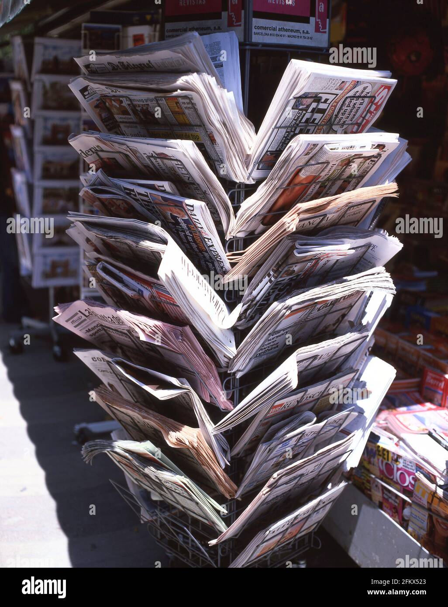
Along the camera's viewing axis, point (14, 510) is 280 cm out.
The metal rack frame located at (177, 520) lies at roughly 218 cm from the camera.
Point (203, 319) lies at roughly 188 cm from the camera.
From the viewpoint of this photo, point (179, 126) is 190 cm away.
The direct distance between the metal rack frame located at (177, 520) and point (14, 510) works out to 82 cm.
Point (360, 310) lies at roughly 214 cm from the camera.
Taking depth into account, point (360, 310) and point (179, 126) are 61 cm apart.
